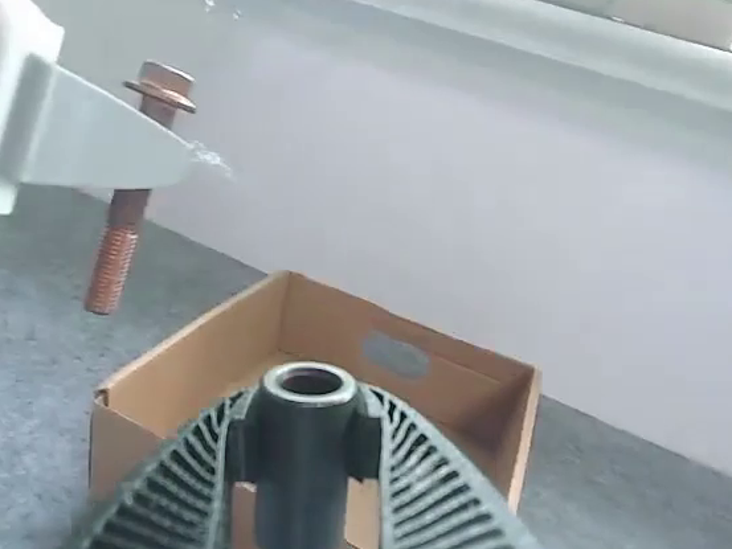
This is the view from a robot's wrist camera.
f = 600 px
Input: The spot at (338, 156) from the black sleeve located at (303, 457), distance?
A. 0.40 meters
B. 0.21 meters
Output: A
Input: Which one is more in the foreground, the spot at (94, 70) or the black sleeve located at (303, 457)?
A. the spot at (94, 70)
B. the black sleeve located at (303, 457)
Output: B
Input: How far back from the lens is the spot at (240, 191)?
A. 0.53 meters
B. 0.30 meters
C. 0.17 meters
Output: A
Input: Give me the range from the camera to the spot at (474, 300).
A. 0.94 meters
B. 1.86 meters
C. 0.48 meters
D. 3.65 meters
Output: C
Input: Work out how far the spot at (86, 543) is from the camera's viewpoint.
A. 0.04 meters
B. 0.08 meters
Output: B
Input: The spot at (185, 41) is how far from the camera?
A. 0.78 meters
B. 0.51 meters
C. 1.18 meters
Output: B
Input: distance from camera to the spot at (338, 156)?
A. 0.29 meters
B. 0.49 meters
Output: B
